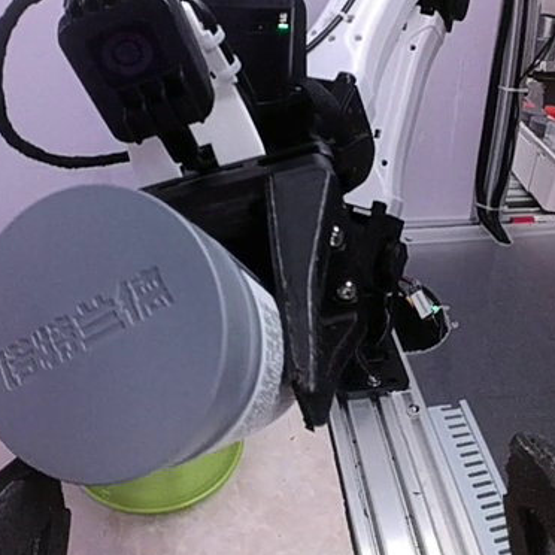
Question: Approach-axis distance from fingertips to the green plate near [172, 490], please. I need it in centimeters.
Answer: 17.3 centimeters from the fingertips.

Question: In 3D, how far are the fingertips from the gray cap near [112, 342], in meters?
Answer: Around 0.045 meters to the gray cap near [112, 342].

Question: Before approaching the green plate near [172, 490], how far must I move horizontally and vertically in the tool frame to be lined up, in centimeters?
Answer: Move the gripper 8.2 centimeters left and 26.3 centimeters down.

